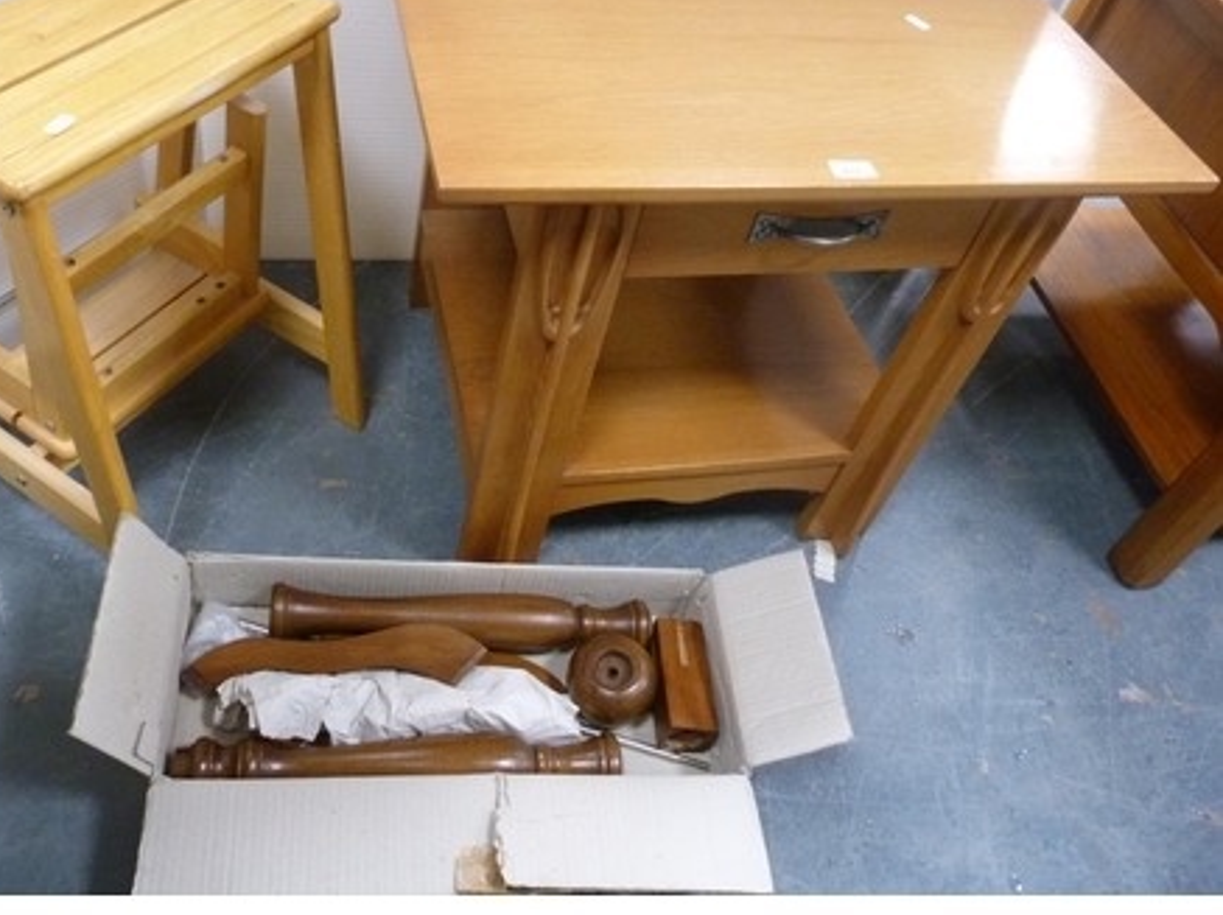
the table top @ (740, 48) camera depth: 44 inches
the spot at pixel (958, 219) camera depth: 44 inches
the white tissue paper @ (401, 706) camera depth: 46 inches
